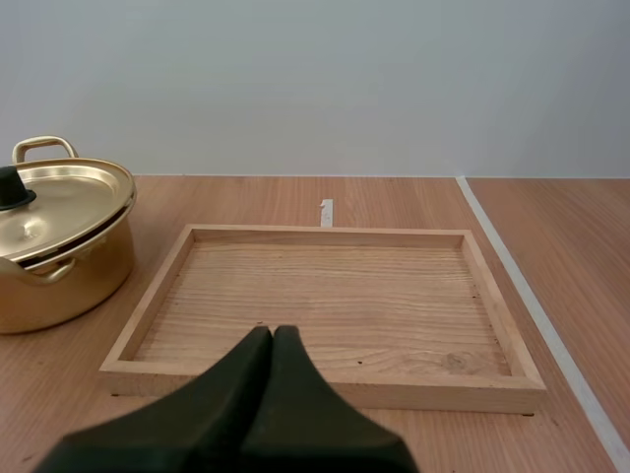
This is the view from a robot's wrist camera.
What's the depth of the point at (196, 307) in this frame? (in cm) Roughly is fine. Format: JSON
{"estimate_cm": 29}
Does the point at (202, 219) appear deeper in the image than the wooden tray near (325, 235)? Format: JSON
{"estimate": true}
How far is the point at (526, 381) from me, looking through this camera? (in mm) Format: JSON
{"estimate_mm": 219}
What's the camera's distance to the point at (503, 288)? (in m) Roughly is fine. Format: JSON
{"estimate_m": 0.31}
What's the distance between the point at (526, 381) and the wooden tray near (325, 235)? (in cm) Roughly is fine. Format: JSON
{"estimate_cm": 19}
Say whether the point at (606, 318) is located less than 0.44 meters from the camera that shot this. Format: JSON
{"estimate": true}
